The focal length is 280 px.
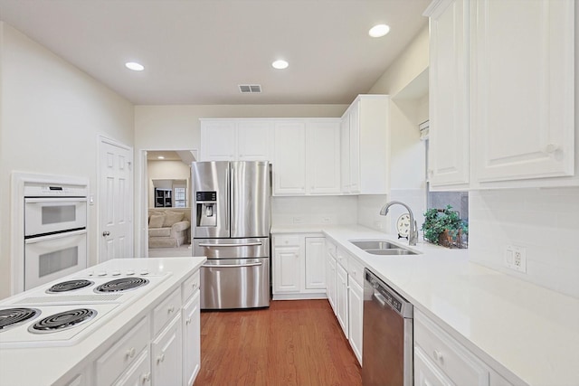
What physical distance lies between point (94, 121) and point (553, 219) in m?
4.11

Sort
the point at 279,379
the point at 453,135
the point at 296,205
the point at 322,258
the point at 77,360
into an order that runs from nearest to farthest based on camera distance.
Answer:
the point at 77,360 < the point at 453,135 < the point at 279,379 < the point at 322,258 < the point at 296,205

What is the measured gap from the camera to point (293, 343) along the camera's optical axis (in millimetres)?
2480

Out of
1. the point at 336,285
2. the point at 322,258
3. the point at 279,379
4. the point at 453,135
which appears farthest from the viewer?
the point at 322,258

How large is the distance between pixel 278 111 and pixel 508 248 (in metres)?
3.32

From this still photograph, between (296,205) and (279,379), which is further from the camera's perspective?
(296,205)

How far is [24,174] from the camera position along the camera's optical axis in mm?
2299

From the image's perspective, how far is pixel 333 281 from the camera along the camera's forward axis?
2.91 metres

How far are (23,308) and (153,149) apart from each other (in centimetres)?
339

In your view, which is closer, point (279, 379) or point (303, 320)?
point (279, 379)

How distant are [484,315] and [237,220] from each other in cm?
265

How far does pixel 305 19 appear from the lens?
2.11 metres

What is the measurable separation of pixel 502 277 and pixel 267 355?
5.97ft

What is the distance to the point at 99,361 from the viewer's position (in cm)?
87

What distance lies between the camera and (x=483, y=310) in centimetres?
99

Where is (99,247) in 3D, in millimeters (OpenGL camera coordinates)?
(-2271, -647, -3297)

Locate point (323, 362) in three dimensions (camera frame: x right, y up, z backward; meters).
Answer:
(0.27, -1.36, -2.20)

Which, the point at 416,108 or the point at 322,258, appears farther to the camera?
the point at 322,258

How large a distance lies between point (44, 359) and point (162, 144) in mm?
3754

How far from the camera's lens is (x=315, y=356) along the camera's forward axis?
2283mm

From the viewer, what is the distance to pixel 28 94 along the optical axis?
7.75ft

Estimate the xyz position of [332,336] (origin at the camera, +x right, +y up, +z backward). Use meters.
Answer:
(0.40, -1.35, -2.59)

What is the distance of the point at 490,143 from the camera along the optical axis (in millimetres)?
1108
